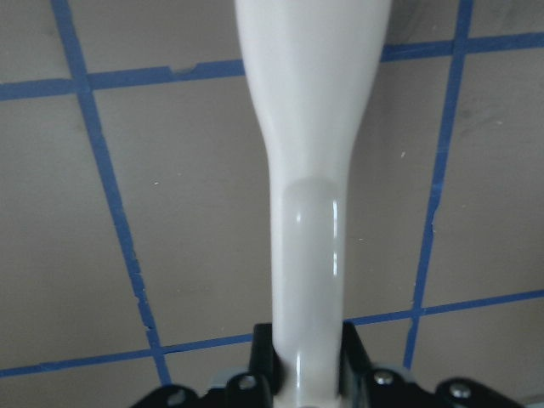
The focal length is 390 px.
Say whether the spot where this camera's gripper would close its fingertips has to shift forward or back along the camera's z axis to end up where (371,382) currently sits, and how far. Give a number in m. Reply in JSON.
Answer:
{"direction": "back", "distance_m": 0.050}

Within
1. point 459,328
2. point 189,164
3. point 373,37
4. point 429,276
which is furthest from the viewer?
point 459,328

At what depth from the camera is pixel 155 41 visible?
0.236 meters

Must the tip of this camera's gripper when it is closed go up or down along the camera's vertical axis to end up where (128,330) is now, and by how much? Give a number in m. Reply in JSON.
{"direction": "down", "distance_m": 0.051}

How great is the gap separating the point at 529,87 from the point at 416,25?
0.335 feet

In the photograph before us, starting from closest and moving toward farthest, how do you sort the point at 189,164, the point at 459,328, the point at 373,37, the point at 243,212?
the point at 373,37 → the point at 189,164 → the point at 243,212 → the point at 459,328

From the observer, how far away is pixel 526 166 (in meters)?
0.315

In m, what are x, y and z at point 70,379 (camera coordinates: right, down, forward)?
(-0.187, 0.161, 0.364)

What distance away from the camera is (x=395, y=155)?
0.295 meters

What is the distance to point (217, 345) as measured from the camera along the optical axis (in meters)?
0.367

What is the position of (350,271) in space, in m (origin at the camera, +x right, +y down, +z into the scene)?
(0.068, 0.058, 0.344)

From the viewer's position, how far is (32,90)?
0.241 m

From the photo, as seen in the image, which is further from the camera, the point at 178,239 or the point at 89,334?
the point at 89,334

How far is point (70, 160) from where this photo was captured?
0.869 ft

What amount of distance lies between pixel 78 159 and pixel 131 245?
75 millimetres

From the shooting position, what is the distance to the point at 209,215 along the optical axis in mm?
299

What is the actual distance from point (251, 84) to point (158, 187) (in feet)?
0.612

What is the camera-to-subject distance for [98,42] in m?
0.233

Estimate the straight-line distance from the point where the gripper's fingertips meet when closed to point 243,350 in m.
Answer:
0.232

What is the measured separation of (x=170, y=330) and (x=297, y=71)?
0.998ft

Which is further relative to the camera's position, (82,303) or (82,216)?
(82,303)

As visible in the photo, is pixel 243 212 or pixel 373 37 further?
pixel 243 212

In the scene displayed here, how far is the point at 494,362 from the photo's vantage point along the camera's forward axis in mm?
437

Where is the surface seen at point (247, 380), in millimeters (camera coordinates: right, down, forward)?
(-7, 50, 113)

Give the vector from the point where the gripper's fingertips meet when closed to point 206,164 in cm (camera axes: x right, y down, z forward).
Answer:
(-5.9, -8.7, 11.9)

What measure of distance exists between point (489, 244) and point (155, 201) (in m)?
0.287

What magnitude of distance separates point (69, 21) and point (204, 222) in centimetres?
15.5
